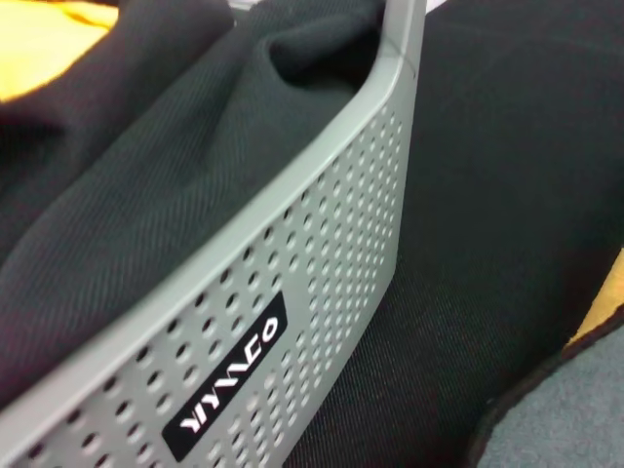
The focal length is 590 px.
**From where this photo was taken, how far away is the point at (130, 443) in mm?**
The depth is 142 millimetres.

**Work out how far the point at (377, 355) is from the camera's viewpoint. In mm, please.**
It's roughly 275 millimetres from the lens.

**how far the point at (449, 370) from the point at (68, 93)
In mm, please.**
Around 200 millimetres, point to point.

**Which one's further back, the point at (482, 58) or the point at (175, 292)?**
Probably the point at (482, 58).

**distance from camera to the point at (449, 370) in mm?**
Somewhere near 268 millimetres.

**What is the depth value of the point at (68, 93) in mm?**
The depth is 137 millimetres.

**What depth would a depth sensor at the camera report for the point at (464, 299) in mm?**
Somewhere near 296 millimetres.

